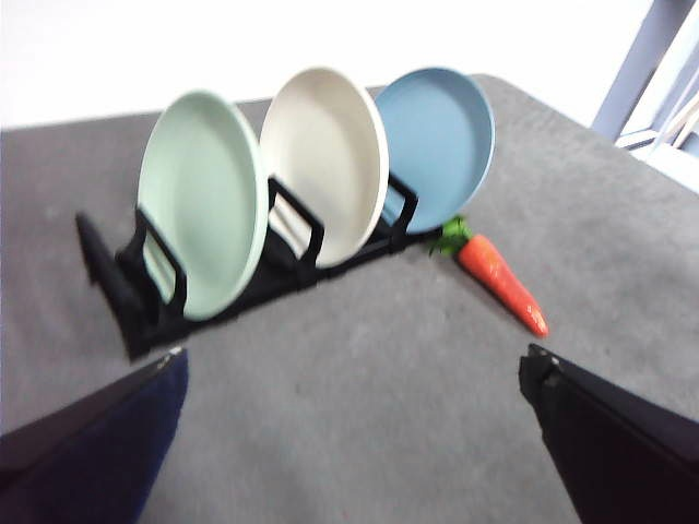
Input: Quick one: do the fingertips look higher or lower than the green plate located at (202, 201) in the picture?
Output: In the picture, the fingertips appear lower than the green plate located at (202, 201).
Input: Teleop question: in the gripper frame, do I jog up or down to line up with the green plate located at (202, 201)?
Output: The gripper should go down.
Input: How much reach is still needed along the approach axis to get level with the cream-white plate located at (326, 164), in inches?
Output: Around 16.8 inches forward.
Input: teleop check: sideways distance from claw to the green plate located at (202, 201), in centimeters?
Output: My estimate is 15.1 centimeters to the left.
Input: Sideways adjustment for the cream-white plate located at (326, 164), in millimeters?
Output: 34 millimeters to the left, more or less.
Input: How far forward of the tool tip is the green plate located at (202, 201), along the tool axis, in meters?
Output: Looks like 0.358 meters.
